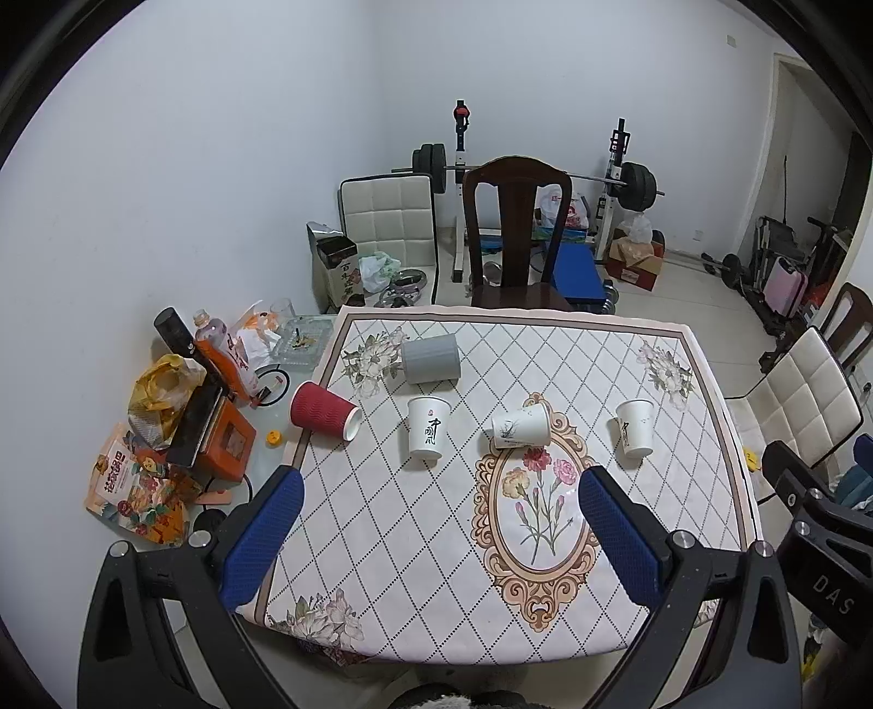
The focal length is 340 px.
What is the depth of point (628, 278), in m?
1.964
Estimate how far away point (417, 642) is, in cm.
34.6
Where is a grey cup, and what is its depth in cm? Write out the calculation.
Position in the image: (431, 358)
Opposite edges: (401, 364), (459, 357)
Size in the image = √((459 - 401)² + (364 - 357)²) = 58 px
Actual size ≈ 10.1 cm
Distance = focal length · actual size / size in the image = 340 · 10.1 / 58 = 59.2 cm
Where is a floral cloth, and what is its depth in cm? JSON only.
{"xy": [382, 546], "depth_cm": 44.5}
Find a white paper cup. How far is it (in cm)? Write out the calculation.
Position in the image: (521, 426)
Opposite edges: (515, 410), (519, 447)
Size in the image = √((519 - 515)² + (447 - 410)²) = 37 px
Actual size ≈ 5.9 cm
Distance = focal length · actual size / size in the image = 340 · 5.9 / 37 = 54.2 cm
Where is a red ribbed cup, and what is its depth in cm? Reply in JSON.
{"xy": [323, 409], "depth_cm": 52.9}
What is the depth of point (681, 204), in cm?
183.8
